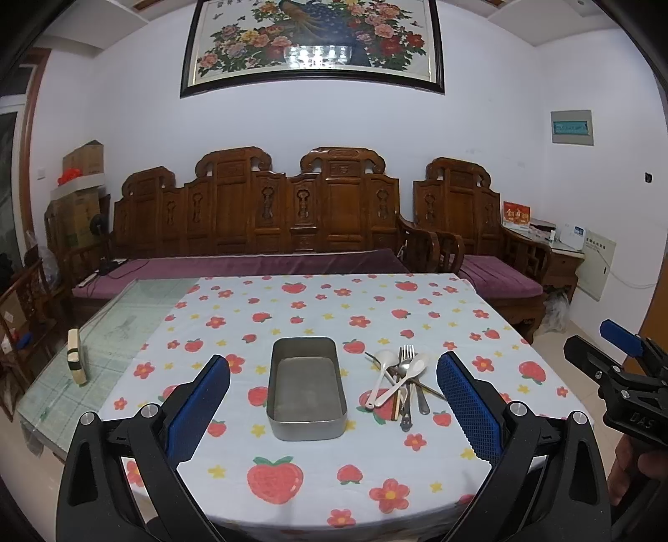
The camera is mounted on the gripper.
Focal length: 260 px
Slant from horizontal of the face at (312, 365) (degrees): 2
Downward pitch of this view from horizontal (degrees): 22
